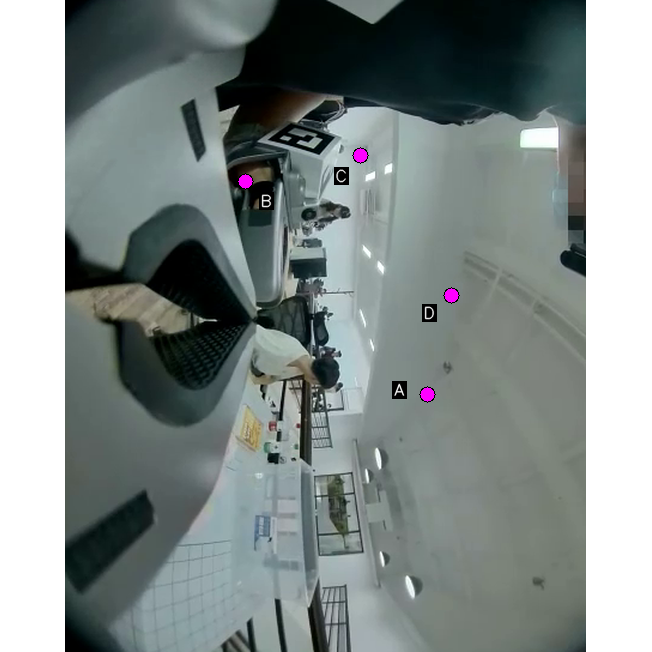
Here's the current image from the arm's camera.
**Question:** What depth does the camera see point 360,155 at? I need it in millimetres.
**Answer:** 4452 mm.

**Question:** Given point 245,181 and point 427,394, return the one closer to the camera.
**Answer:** Point 245,181.

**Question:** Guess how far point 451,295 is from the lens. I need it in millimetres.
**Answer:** 2595 mm.

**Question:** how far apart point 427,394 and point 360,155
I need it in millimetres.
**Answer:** 7418 mm.

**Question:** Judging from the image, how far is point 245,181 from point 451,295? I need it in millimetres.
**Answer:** 3320 mm.

